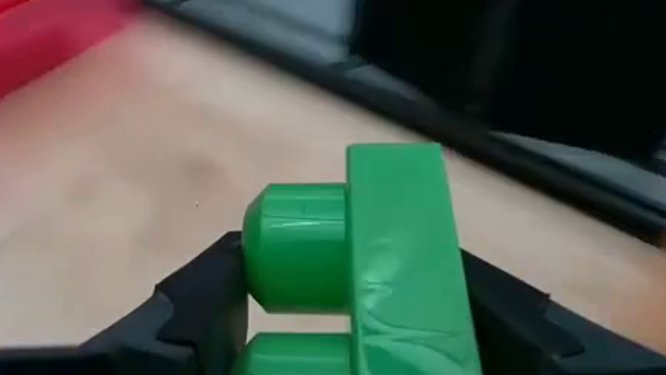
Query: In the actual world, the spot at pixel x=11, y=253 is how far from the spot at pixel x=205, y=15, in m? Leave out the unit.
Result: 0.289
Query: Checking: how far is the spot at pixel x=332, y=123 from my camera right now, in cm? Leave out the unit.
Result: 39.3
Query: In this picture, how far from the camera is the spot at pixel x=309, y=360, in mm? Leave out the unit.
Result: 81
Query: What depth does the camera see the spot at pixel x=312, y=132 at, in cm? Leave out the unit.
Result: 38.4
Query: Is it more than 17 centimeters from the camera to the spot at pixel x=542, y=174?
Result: Yes
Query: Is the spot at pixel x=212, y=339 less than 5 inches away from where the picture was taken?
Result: Yes
